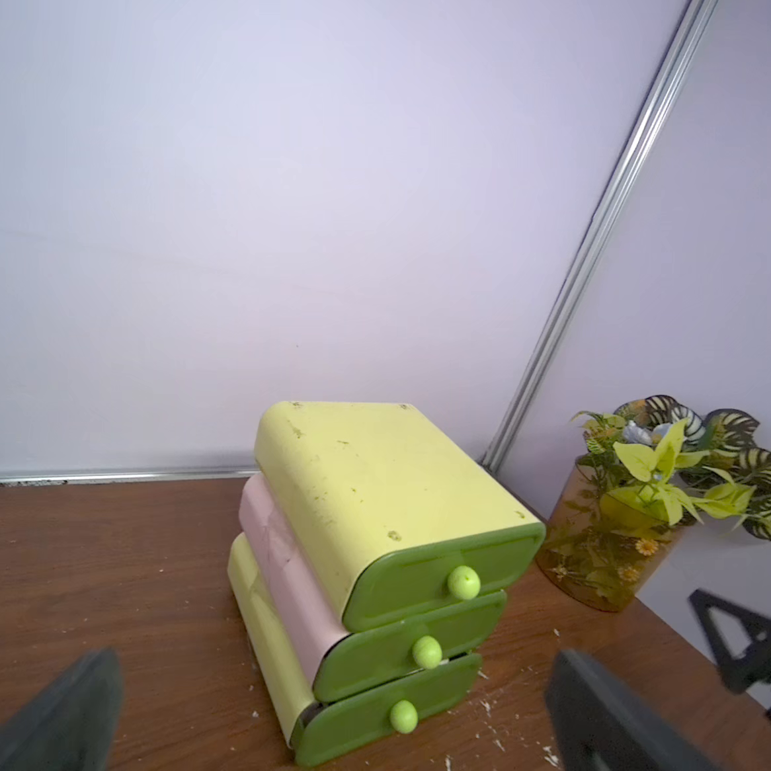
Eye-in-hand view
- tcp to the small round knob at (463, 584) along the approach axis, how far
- 177 millimetres.
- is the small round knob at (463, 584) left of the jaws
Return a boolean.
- False
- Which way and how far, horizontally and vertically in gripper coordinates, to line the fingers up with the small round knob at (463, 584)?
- 104 millimetres to the right, then 173 millimetres down.
